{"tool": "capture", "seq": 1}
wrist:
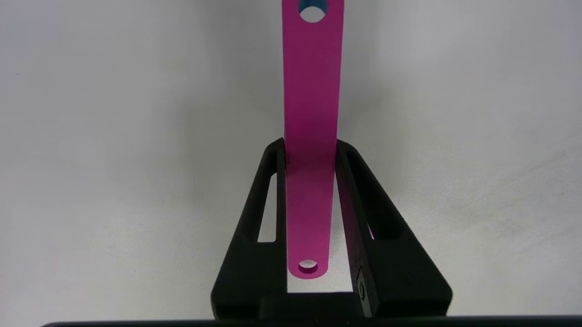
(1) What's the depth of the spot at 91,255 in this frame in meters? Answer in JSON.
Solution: {"estimate_m": 0.155}
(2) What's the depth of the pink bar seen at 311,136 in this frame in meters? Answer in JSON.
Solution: {"estimate_m": 0.113}
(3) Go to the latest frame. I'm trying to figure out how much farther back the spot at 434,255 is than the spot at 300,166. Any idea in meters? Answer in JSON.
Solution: {"estimate_m": 0.038}
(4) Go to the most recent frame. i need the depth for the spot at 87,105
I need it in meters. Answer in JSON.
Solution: {"estimate_m": 0.139}
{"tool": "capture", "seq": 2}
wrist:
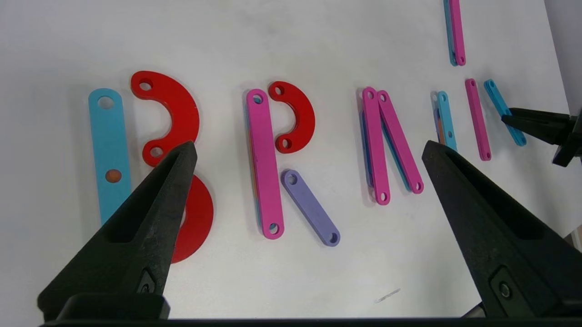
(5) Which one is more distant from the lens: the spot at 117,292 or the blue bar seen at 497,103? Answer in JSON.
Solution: {"estimate": "blue bar seen at 497,103"}
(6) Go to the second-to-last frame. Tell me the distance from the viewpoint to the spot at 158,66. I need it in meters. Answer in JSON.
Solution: {"estimate_m": 0.135}
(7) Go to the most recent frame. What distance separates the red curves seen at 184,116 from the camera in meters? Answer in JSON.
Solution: {"estimate_m": 0.229}
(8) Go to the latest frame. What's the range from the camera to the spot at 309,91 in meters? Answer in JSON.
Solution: {"estimate_m": 0.300}
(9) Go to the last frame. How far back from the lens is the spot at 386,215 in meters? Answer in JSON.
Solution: {"estimate_m": 0.331}
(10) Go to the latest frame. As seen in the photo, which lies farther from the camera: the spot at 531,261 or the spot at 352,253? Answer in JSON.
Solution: {"estimate": "spot at 352,253"}
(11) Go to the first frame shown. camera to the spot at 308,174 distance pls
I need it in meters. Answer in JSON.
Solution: {"estimate_m": 0.119}
